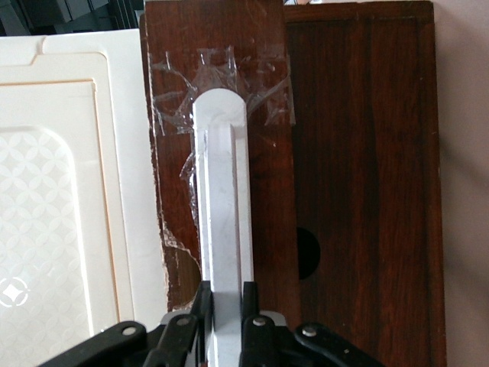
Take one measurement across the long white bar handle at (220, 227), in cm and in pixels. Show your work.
True size ≈ 2.7 cm
Endpoints: (200, 229), (251, 226)
Size in pixels = √((251 − 200)² + (229 − 226)²) = 51 px
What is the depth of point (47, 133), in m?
0.217
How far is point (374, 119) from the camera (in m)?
0.211
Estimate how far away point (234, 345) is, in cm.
13.6
